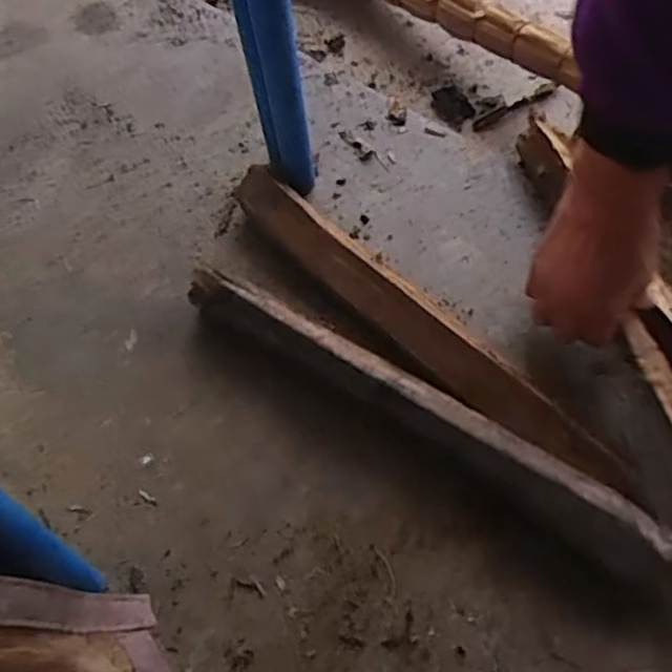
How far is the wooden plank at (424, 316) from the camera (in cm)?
54.8
